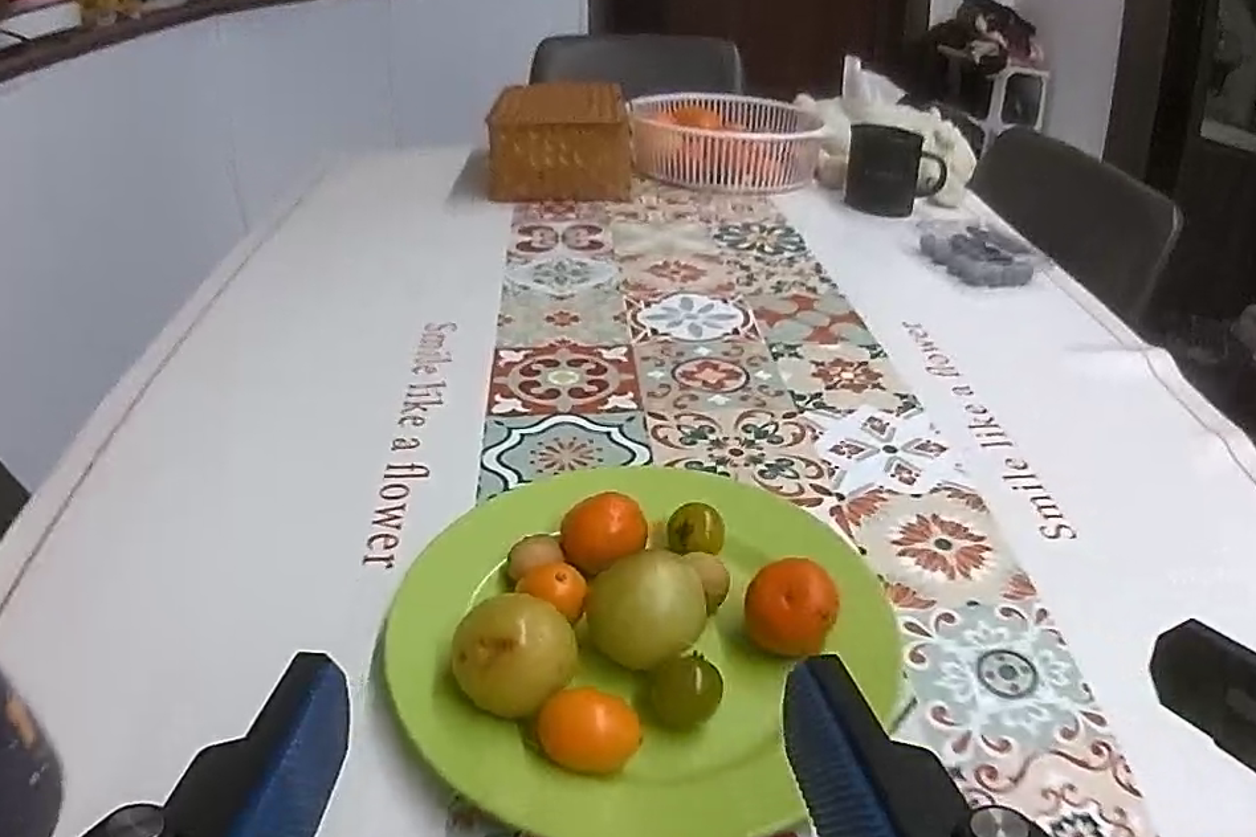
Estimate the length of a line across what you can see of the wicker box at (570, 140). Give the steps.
True size ≈ 15.3 cm
Endpoints: (489, 142), (630, 140)
Apparent size = √((630 − 489)² + (142 − 140)²) = 141 px
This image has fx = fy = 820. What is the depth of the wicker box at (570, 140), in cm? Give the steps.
Distance = focal length × true size / apparent size = 820 × 15.3 / 141 = 89.0 cm
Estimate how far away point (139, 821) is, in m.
0.076
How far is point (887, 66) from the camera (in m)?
2.105
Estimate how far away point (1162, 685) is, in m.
0.124
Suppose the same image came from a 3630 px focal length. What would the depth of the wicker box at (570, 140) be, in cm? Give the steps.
Distance = focal length × true size / apparent size = 3630 × 15.3 / 141 = 393.9 cm
